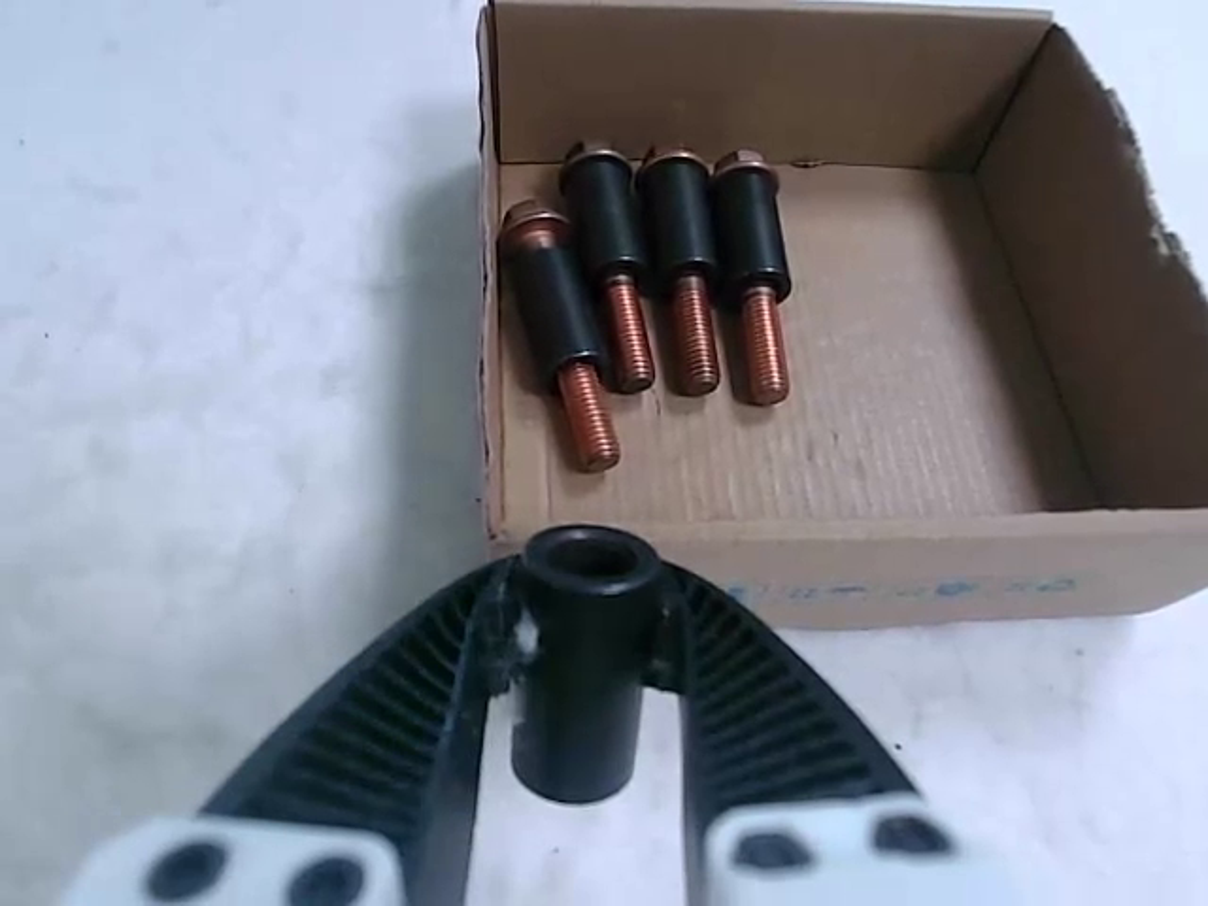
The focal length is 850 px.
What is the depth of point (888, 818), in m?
0.079
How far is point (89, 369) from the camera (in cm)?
20.7
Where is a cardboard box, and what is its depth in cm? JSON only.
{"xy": [984, 452], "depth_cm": 21.4}
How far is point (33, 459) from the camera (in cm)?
19.4
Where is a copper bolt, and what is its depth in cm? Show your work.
Location: (761, 312)
Edges: (757, 287), (771, 405)
Size in pixels = √((771 − 757)² + (405 − 287)²) = 119 px
Real size ≈ 3.2 cm
Distance from the camera = focal length × real size ÷ size in pixels = 850 × 3.2 ÷ 119 = 22.9 cm
